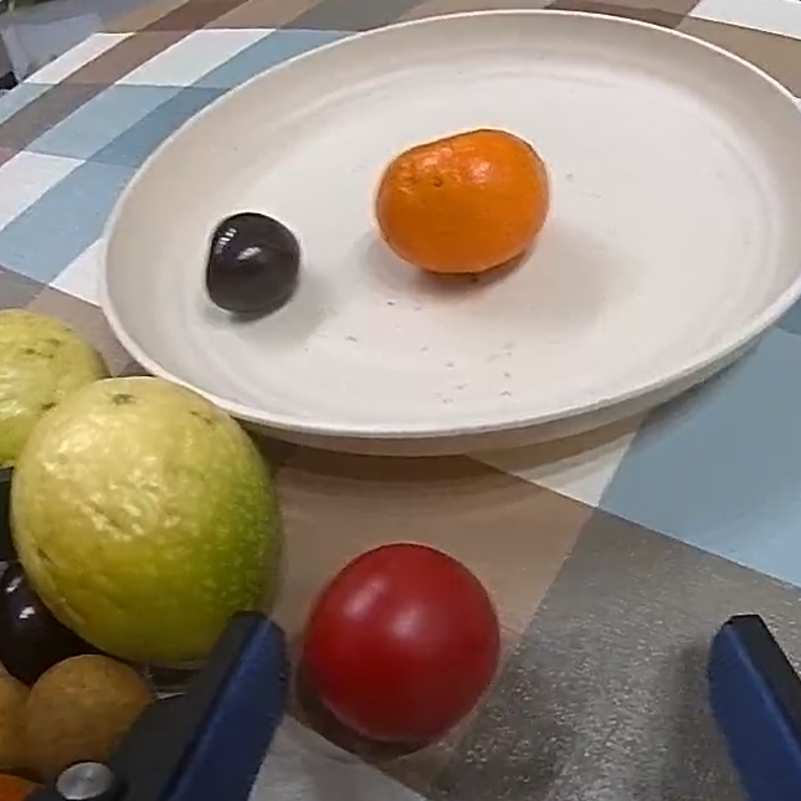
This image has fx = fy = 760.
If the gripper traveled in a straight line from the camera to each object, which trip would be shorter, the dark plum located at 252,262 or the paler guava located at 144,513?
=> The paler guava
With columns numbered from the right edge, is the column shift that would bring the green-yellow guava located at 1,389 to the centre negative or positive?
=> Negative
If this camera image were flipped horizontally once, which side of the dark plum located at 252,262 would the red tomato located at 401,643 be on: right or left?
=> Left
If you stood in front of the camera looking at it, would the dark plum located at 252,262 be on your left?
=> No
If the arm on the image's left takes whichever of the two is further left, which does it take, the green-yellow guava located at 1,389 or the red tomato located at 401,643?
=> The green-yellow guava
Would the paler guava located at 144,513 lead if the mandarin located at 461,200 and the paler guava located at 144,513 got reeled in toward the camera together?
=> Yes
